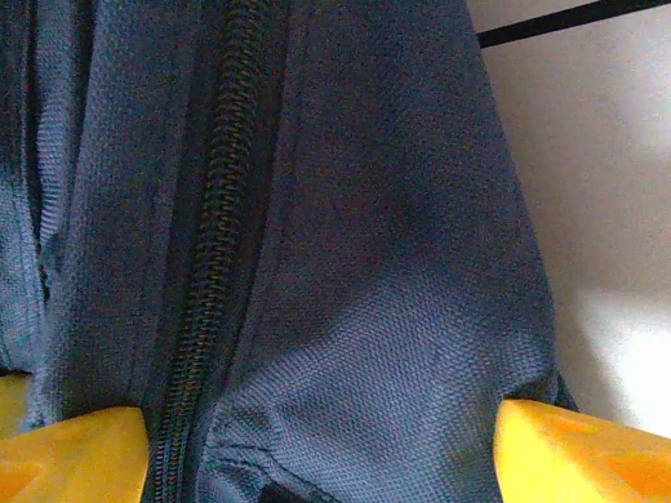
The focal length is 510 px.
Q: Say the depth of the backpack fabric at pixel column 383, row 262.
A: 0.096 metres
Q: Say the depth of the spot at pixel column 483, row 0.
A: 0.129 metres
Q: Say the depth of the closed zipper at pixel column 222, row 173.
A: 0.086 metres
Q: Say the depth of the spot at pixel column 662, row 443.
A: 0.075 metres
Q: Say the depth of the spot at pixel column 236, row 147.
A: 0.086 metres
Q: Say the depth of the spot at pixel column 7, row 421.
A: 0.133 metres
